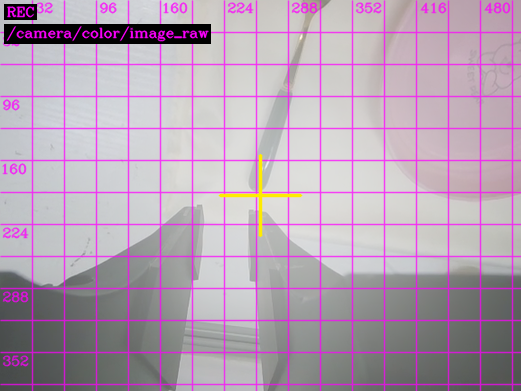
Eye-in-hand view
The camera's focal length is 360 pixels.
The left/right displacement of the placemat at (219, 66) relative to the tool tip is 0.7 cm left.
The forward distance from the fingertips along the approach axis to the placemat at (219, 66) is 12.7 cm.
